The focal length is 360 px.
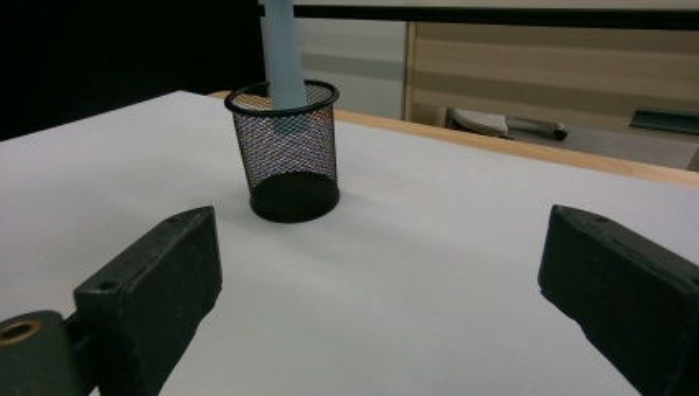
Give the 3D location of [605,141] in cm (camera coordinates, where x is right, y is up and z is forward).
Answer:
(136.1, 29.9, 188.2)

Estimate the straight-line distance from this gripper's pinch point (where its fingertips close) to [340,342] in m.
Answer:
0.12

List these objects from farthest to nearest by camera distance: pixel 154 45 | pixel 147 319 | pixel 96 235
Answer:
pixel 154 45, pixel 96 235, pixel 147 319

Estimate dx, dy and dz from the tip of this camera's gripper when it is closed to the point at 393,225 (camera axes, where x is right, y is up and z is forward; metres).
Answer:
(0.028, -0.016, 0.187)

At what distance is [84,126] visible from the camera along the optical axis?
1.713 ft

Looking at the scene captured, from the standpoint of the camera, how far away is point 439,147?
429mm

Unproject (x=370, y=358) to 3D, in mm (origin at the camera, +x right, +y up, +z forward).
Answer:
(12, -88, 194)

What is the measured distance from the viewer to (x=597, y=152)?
1776 mm

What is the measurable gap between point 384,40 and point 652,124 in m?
0.98

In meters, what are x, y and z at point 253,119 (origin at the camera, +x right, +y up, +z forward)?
(-0.069, 0.056, 0.258)

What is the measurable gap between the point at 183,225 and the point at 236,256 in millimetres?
195

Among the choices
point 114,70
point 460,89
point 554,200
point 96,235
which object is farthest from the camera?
point 460,89

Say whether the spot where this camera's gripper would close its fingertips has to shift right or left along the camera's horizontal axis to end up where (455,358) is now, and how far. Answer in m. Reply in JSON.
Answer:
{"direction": "right", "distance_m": 0.049}

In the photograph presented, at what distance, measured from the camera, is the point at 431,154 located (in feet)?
1.36

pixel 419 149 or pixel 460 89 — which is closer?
pixel 419 149

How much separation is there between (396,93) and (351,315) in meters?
1.42

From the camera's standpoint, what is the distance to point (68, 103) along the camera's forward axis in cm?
98.2

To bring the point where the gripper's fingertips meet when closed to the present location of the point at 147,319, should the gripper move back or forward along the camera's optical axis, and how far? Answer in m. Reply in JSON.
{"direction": "back", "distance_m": 0.047}

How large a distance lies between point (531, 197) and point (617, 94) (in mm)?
1148

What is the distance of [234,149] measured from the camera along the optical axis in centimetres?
43.9

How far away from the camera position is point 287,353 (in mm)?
198

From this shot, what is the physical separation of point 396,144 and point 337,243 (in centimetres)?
20.2

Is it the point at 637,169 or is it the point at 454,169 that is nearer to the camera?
the point at 454,169

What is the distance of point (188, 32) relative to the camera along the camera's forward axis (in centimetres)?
126.5

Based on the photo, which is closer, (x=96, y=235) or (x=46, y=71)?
(x=96, y=235)

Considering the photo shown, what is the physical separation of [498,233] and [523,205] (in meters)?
0.05

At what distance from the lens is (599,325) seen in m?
0.08
